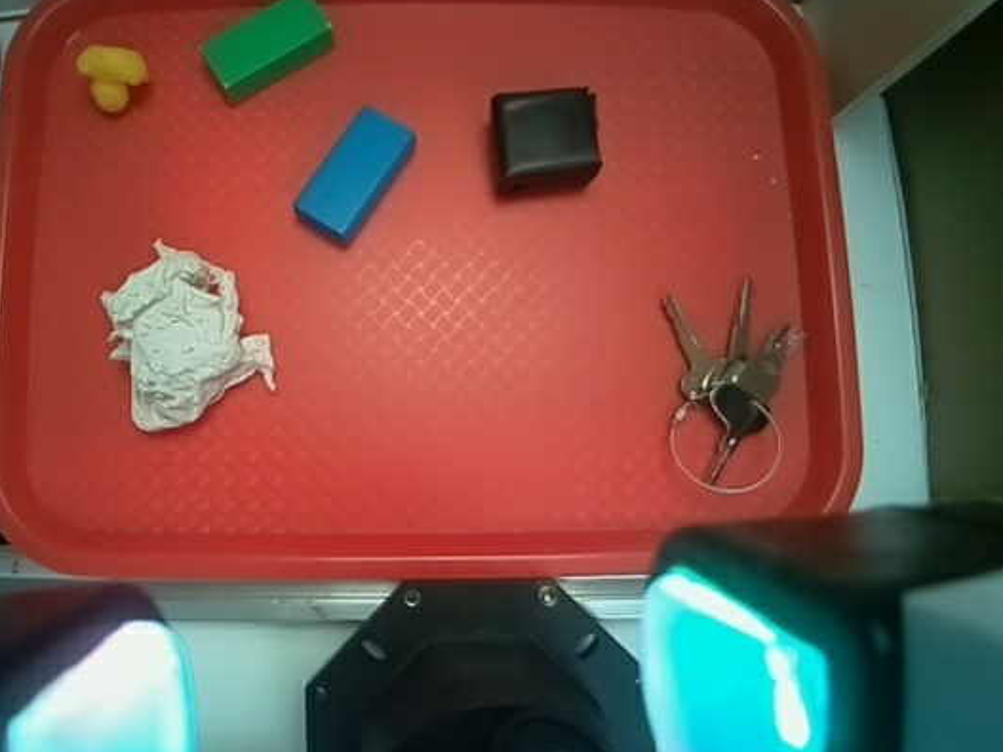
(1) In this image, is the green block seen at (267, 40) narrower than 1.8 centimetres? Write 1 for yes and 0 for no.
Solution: 0
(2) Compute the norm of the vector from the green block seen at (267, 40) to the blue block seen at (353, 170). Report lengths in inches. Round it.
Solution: 3 inches
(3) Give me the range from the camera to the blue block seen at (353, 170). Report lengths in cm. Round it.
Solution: 29 centimetres
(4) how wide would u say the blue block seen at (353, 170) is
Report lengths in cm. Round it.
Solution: 3 centimetres
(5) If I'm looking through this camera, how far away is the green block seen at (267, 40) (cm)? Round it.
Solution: 29 centimetres
